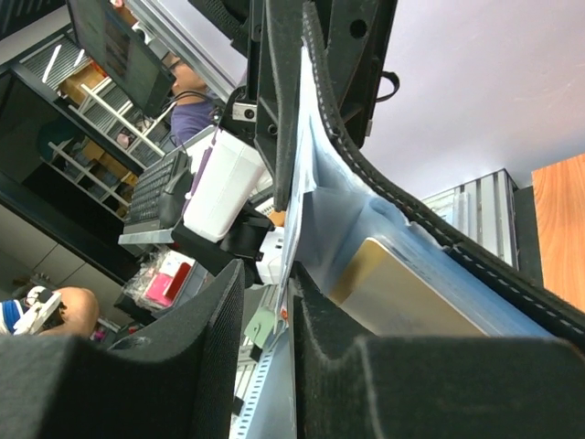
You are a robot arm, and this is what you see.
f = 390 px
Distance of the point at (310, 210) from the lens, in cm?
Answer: About 11.7 centimeters
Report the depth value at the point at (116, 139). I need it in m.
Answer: About 4.237 meters
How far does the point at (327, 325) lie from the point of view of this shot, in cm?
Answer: About 8.5 centimeters
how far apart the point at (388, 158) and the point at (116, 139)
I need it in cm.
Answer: About 415.2 centimeters
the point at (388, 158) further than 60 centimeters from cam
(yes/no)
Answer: Yes
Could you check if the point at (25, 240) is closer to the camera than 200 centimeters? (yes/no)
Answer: No
